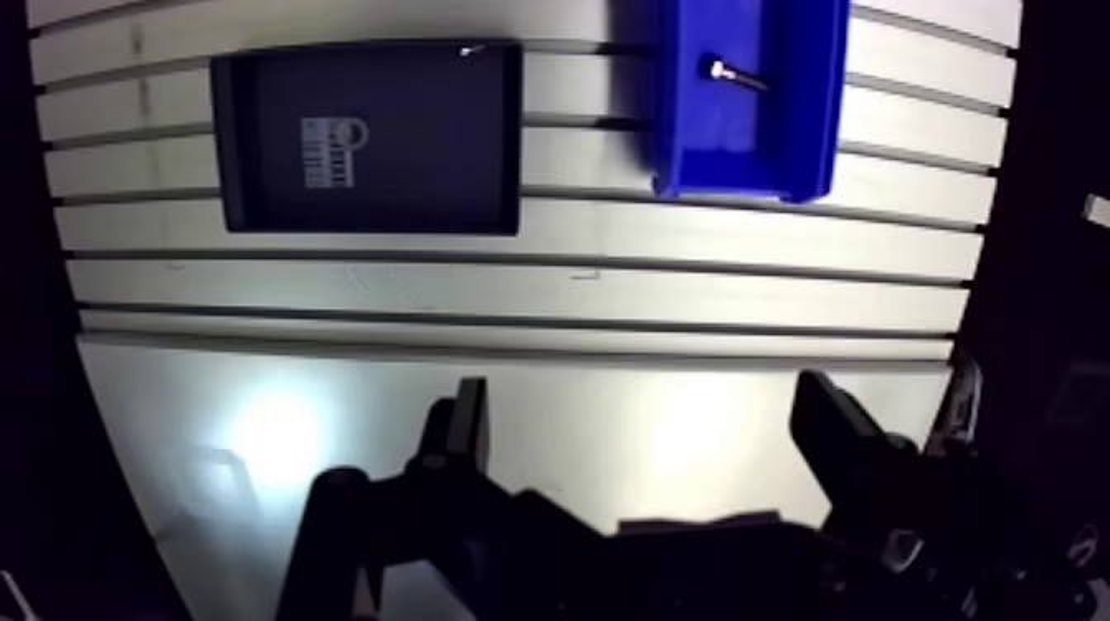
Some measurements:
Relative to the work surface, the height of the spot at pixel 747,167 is 17 millimetres.
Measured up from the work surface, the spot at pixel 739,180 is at 31 millimetres.
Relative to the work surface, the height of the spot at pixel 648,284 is 0 millimetres.
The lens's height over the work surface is 424 millimetres.
